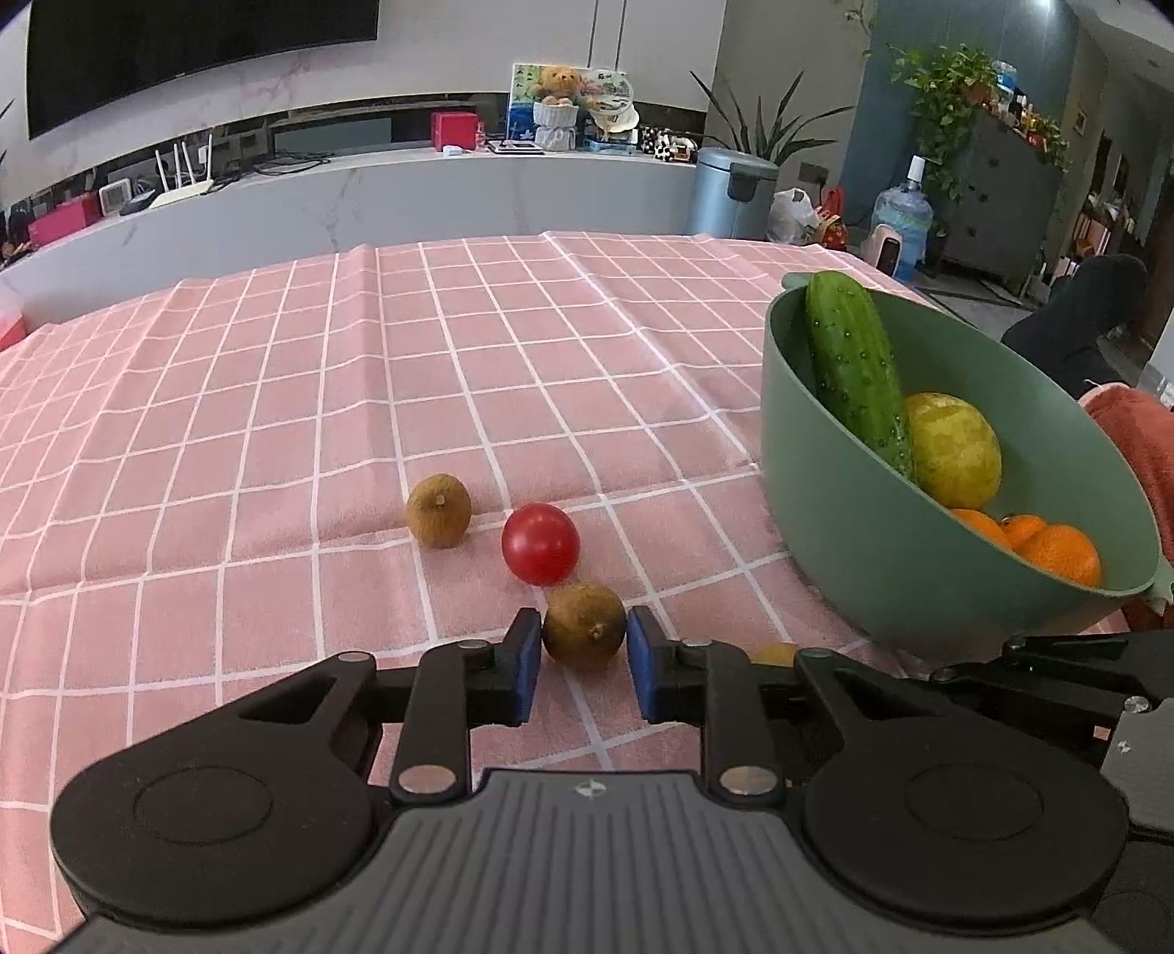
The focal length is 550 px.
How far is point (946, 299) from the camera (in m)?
1.945
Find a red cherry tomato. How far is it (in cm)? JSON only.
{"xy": [540, 538], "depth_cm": 17.8}
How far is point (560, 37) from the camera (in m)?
1.302
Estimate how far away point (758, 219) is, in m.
1.384
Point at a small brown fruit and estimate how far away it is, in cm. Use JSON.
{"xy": [438, 511], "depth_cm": 18.5}
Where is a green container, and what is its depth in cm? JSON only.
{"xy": [890, 558], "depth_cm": 13.9}
